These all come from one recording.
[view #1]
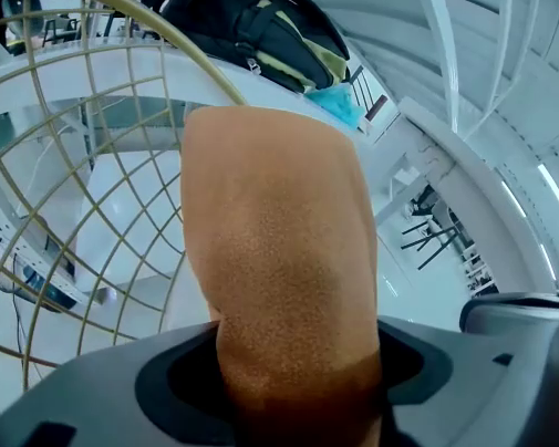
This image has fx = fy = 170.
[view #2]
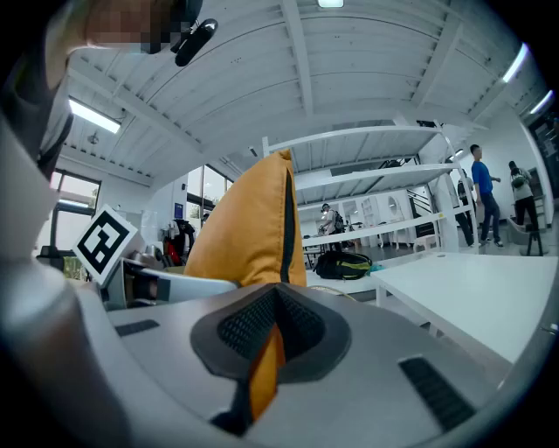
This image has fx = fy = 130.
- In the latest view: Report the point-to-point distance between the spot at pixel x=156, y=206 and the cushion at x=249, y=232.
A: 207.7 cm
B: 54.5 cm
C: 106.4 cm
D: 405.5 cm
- D
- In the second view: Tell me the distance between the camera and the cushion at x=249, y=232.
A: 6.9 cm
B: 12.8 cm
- B
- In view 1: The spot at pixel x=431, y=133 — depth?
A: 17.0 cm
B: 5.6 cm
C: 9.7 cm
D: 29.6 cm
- A
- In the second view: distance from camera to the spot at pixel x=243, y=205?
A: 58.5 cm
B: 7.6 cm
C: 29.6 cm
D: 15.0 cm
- D
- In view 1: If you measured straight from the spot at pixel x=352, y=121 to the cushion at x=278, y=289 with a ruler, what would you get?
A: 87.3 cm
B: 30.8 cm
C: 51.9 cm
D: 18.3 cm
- C
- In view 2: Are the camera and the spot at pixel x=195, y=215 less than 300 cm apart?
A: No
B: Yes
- A
